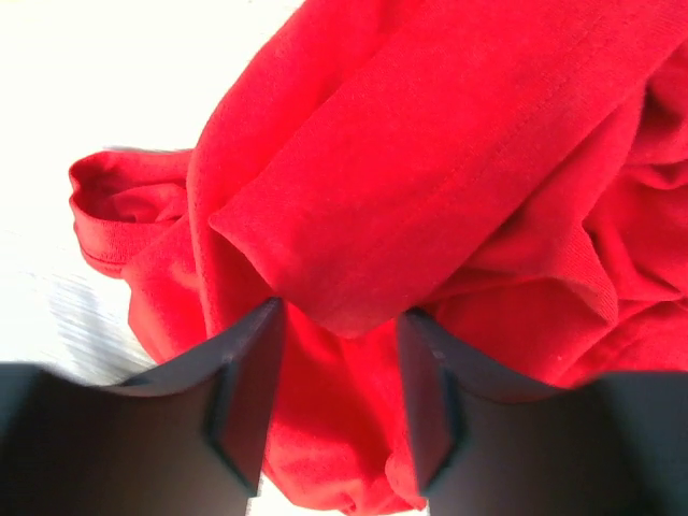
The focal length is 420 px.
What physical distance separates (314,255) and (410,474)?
9.5 cm

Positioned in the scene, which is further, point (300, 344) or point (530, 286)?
point (300, 344)

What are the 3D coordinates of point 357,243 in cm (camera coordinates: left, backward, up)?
(-0.3, -12.3, 0.4)

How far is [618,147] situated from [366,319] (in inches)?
3.21

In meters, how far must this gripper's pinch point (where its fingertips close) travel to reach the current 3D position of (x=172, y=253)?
0.074

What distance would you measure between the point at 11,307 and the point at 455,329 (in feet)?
1.297

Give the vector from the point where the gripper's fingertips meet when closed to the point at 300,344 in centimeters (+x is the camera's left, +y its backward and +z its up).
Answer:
(1.6, -2.7, -1.8)

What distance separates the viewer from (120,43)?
0.682ft

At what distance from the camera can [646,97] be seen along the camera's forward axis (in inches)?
4.10

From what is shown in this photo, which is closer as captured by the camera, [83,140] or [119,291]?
[83,140]

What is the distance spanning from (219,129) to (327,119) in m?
0.035

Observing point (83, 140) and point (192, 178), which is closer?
point (192, 178)

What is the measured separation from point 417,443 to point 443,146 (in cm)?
7.8

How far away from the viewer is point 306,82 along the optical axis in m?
0.130

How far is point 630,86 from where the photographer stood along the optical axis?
96 millimetres

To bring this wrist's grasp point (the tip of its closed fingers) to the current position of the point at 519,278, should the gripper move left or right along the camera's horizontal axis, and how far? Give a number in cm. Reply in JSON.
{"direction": "right", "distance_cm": 5.3}

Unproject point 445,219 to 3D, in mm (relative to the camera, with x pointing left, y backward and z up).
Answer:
(-27, -112, 10)

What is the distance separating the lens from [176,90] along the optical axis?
8.06 inches

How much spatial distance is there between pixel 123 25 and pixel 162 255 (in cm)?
12.1

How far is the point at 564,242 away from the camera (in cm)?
10.4

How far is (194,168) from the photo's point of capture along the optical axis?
0.136 m

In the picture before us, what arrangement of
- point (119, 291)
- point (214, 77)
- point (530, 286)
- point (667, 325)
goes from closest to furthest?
1. point (530, 286)
2. point (667, 325)
3. point (214, 77)
4. point (119, 291)

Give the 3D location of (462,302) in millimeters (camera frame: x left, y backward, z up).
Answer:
(-38, -138, -15)

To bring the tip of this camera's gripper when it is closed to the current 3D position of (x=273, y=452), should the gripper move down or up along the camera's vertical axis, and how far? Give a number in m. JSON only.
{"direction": "down", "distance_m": 0.062}

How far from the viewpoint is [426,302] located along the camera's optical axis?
0.140 m

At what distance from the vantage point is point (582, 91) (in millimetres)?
98

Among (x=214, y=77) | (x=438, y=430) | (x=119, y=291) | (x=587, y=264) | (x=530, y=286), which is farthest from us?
(x=119, y=291)
